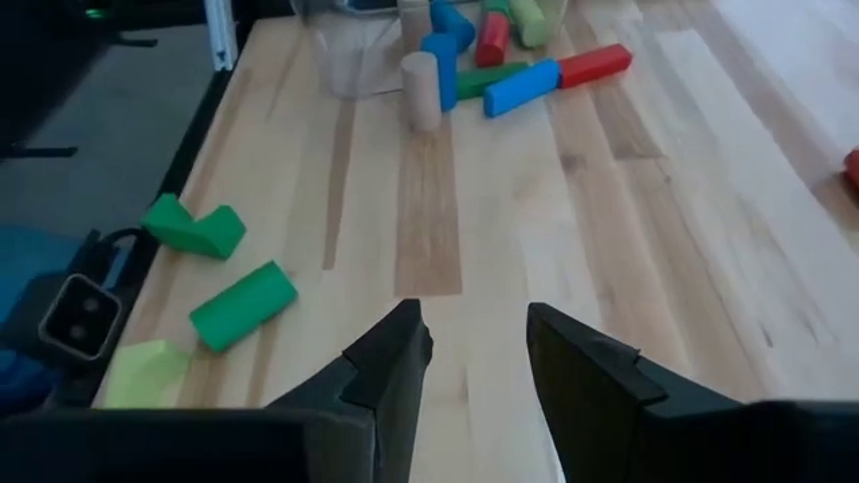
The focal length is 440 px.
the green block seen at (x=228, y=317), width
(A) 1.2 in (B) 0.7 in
(A)
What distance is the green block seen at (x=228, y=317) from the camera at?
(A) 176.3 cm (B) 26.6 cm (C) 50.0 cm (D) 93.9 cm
(B)
